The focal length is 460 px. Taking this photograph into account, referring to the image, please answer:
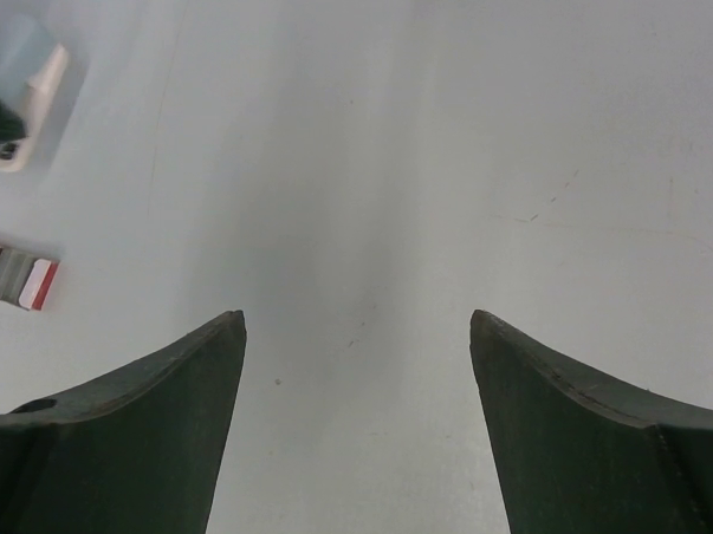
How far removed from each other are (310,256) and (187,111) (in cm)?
16.3

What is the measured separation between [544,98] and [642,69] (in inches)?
3.16

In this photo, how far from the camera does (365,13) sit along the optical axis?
385mm

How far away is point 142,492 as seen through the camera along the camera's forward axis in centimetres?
8.1

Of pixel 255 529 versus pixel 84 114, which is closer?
pixel 255 529

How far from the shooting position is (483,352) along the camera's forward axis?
134mm

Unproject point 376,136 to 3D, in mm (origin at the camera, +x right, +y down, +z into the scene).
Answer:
(14, -101, 357)

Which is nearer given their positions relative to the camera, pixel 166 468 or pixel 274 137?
pixel 166 468

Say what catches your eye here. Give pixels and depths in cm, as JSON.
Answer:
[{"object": "block", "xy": [17, 275], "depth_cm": 34.8}, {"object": "held stapler", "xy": [28, 84], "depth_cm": 32.4}]

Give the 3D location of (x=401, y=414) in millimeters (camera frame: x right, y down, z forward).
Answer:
(29, 99, 311)

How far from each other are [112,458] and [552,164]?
0.342m

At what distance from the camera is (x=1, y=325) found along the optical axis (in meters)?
0.349

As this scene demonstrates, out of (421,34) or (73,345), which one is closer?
(73,345)

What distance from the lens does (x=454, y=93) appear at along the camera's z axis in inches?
14.19

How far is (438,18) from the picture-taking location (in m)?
0.378

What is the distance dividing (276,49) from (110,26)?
15.4 cm

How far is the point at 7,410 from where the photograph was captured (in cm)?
33.3

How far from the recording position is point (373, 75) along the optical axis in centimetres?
37.0
